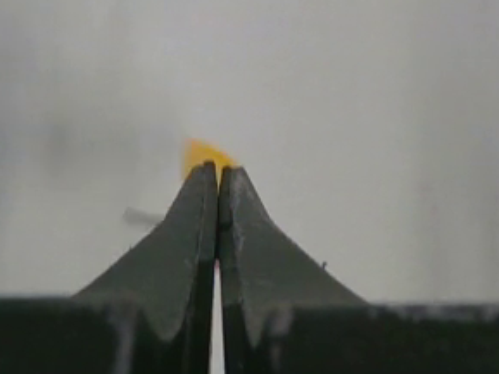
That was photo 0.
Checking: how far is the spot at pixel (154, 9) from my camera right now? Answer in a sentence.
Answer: The spot at pixel (154, 9) appears at a camera distance of 248 millimeters.
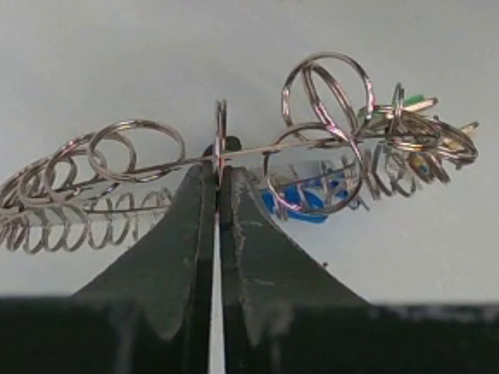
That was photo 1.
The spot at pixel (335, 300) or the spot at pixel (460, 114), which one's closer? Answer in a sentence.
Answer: Of the spot at pixel (335, 300) and the spot at pixel (460, 114), the one nearer the lens is the spot at pixel (335, 300).
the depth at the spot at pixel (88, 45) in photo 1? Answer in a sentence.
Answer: From the lens, the spot at pixel (88, 45) in photo 1 is about 367 millimeters away.
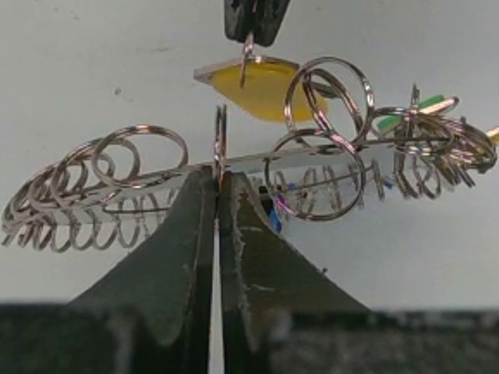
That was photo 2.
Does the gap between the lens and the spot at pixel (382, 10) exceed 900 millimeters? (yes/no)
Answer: no
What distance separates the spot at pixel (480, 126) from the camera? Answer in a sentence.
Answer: In camera coordinates, the spot at pixel (480, 126) has a depth of 337 millimeters.
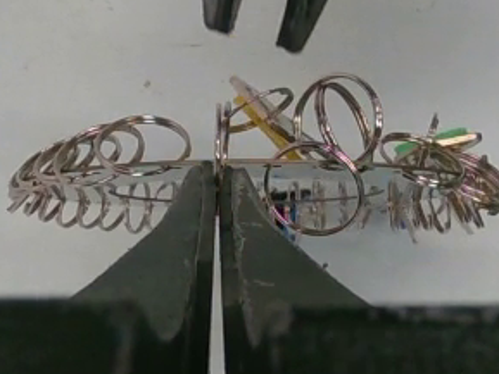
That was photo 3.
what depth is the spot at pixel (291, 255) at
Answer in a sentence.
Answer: Measured from the camera, the spot at pixel (291, 255) is 97 millimeters away.
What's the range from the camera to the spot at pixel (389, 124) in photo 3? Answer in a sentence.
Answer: Looking through the camera, the spot at pixel (389, 124) in photo 3 is about 350 millimeters away.
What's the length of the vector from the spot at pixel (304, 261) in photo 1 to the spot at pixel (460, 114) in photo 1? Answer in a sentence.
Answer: In the real scene, the spot at pixel (304, 261) in photo 1 and the spot at pixel (460, 114) in photo 1 are separated by 266 millimeters, point to point.
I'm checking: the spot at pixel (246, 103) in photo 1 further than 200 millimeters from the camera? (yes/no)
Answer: yes
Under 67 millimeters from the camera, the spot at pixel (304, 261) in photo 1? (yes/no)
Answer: no
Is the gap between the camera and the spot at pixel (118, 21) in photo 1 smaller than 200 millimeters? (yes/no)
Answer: no
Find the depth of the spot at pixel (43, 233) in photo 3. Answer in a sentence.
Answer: The spot at pixel (43, 233) in photo 3 is at a depth of 405 millimeters.
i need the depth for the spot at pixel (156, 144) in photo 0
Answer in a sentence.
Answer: Looking through the camera, the spot at pixel (156, 144) in photo 0 is about 248 millimeters away.
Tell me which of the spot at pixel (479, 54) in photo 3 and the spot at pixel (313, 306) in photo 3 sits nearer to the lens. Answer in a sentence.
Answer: Of the spot at pixel (313, 306) in photo 3 and the spot at pixel (479, 54) in photo 3, the one nearer the lens is the spot at pixel (313, 306) in photo 3.
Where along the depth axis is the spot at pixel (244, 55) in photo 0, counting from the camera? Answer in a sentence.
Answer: The distance from the camera to the spot at pixel (244, 55) in photo 0 is 260 millimeters.
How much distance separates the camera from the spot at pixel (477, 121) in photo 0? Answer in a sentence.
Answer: The picture puts the spot at pixel (477, 121) in photo 0 at a depth of 298 millimeters.
